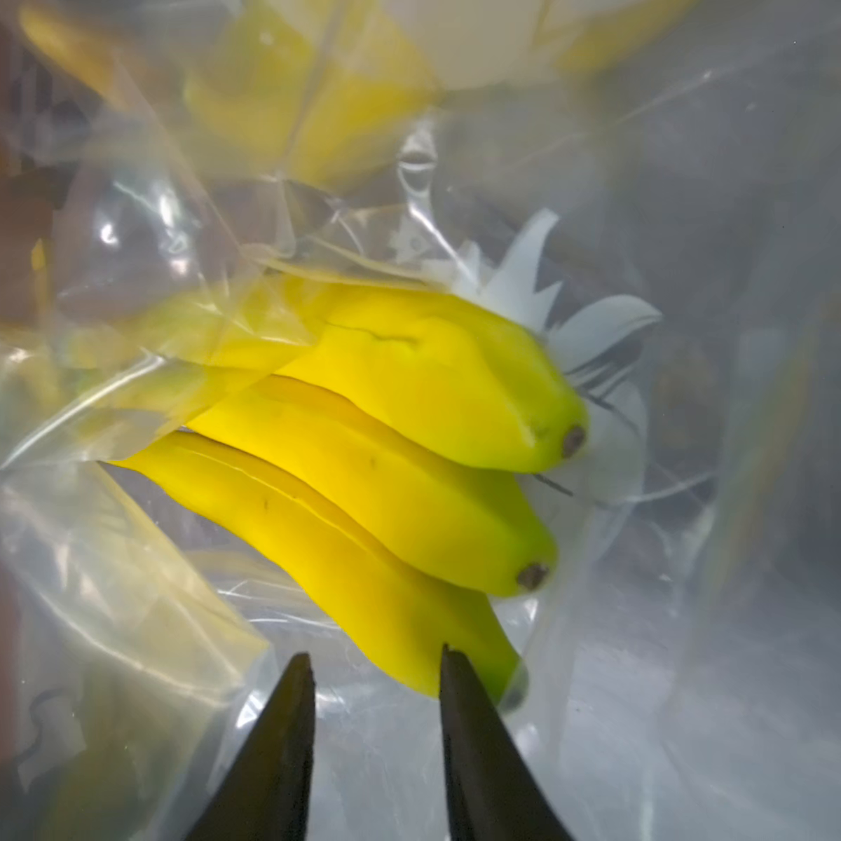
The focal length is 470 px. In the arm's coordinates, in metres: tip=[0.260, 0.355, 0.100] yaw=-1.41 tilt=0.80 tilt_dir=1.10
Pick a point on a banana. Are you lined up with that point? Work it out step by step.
Banana: pixel (376, 474)
Where the gripper would land if lowered straight down: (542, 567)
Gap right in the picture ≈ -0.022 m
Gap up in the picture ≈ 0.035 m
Picture right, in the arm's axes = (cos(yaw), sin(yaw)) = (cos(-1.41), sin(-1.41)) = (0.160, -0.987)
Picture up, in the arm's axes = (-sin(yaw), cos(yaw)) = (0.987, 0.160)
Move = gap right * picture right + gap up * picture up = -0.022 * (0.160, -0.987) + 0.035 * (0.987, 0.160) = (0.031, 0.027) m
Goal = tip + move = (0.260, 0.355) + (0.031, 0.027) = (0.291, 0.382) m
Distance to move = sqrt(0.031^2 + 0.027^2) = 0.041 m
Lined up (within 0.02 m)? 0.041 >= 0.02, so no
